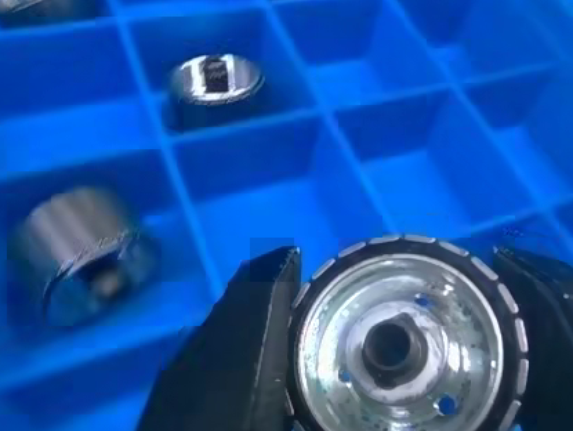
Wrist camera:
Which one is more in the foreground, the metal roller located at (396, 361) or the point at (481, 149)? The metal roller located at (396, 361)
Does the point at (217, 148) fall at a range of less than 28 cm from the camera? Yes
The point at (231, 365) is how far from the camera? Around 6.8 cm
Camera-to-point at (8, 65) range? Around 18.5 cm
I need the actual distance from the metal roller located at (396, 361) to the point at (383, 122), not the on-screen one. Around 11.9 cm
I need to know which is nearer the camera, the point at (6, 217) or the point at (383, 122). The point at (6, 217)
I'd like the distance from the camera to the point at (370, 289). Around 9.1 cm
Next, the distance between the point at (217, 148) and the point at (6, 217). Around 6.2 cm
